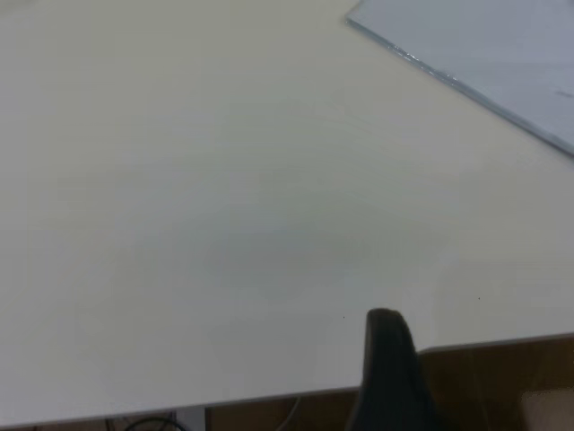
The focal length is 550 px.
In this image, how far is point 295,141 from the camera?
0.55 m

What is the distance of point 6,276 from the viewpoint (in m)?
0.49

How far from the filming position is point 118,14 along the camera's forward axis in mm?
619

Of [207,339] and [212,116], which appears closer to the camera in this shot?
[207,339]

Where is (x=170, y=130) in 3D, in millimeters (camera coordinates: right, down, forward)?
(-123, -92, 554)

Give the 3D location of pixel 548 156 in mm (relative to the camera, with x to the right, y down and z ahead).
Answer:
(248, -64, 540)

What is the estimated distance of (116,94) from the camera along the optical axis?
1.877 ft

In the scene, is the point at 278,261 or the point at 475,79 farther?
the point at 475,79

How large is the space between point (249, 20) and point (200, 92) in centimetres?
11.0

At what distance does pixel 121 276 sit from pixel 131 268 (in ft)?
0.04

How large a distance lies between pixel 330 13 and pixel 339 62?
7.0 cm

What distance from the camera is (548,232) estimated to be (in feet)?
1.67

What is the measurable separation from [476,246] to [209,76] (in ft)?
1.05

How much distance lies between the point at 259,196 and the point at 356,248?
105 mm

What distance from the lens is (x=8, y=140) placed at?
0.55 meters

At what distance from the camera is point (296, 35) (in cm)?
60.7

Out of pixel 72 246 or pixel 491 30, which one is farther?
pixel 491 30

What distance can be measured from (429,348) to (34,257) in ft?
1.16

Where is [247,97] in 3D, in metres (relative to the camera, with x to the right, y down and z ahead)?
(-0.047, -0.130, 0.572)

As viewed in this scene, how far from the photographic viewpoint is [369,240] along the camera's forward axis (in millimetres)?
504

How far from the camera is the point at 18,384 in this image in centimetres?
44.6
